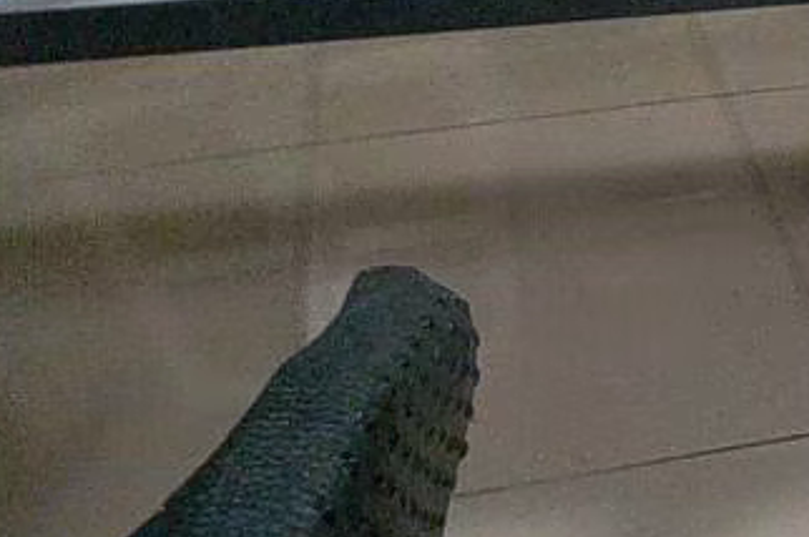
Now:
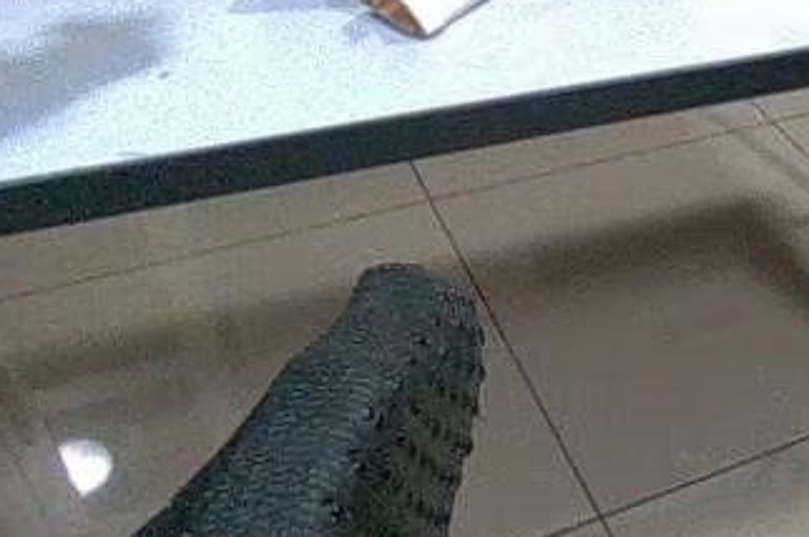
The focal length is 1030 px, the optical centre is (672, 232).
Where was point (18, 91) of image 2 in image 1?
out of view
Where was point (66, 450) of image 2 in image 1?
hidden
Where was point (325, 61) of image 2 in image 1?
out of view
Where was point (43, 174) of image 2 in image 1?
out of view
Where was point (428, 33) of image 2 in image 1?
out of view
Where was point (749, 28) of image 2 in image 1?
out of view
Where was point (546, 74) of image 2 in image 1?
out of view
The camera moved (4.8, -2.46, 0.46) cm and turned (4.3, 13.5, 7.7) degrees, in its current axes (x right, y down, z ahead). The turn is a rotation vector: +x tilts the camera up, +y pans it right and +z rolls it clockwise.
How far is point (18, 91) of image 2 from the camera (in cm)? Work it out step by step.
Match in image 1: out of view, so can't triangulate
Depth: about 27.9 cm
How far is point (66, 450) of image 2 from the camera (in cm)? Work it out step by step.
Match in image 1: hidden, so can't triangulate
Depth: about 100.5 cm
